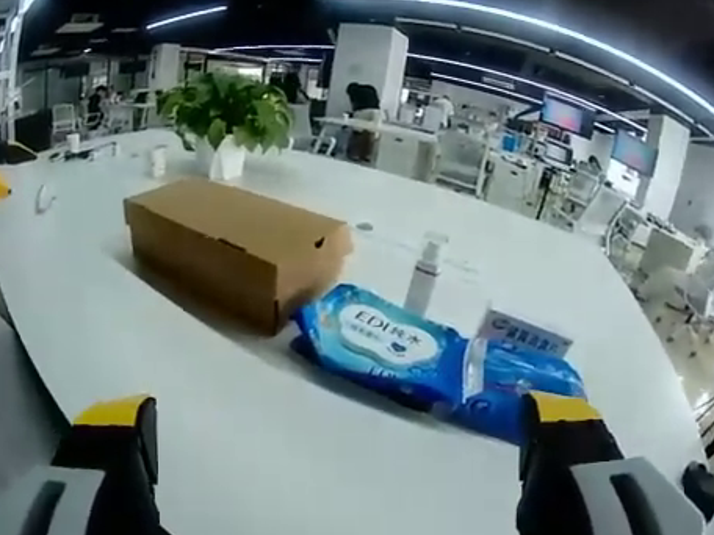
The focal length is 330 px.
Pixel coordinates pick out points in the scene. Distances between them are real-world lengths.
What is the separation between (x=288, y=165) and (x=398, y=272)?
2.403 feet

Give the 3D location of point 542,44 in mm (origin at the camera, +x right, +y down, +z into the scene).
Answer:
(2932, -3356, 3605)

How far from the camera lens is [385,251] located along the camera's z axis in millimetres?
590

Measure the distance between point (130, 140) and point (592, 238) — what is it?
3.072 m

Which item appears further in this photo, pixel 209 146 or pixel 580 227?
pixel 580 227

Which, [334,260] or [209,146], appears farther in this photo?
[209,146]

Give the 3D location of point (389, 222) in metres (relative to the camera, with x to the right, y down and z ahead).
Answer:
(0.071, -0.098, 0.719)

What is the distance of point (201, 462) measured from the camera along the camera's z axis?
0.661 feet

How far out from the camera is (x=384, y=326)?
1.132 feet

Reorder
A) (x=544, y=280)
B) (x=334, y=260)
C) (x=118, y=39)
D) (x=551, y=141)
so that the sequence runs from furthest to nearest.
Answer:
(x=118, y=39), (x=551, y=141), (x=544, y=280), (x=334, y=260)

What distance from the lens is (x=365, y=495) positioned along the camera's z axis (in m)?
0.208

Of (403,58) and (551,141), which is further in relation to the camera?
(403,58)

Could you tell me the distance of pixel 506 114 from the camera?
17.441 feet

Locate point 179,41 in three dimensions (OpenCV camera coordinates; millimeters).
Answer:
(-3422, -4455, 4653)

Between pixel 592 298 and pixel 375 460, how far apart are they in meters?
0.596

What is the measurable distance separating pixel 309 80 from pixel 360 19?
153.8 cm

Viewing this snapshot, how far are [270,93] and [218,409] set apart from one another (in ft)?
2.585

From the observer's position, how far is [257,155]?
116.0cm

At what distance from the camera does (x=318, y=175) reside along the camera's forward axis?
1000mm

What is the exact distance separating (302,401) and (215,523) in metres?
0.140

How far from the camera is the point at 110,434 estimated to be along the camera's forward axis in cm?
6.6

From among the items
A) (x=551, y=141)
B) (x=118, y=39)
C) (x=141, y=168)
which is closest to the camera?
(x=141, y=168)

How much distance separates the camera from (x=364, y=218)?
72.5cm
